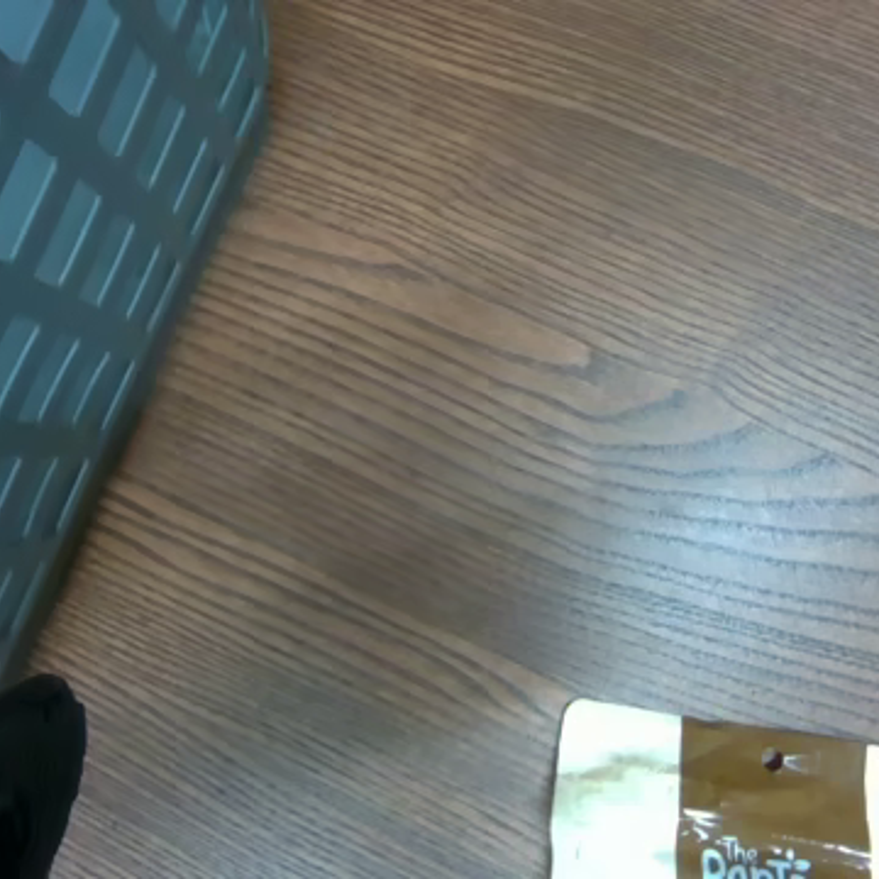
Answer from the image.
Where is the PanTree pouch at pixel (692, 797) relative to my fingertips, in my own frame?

7.2cm to the right, then 16.5cm down, then 12.6cm forward

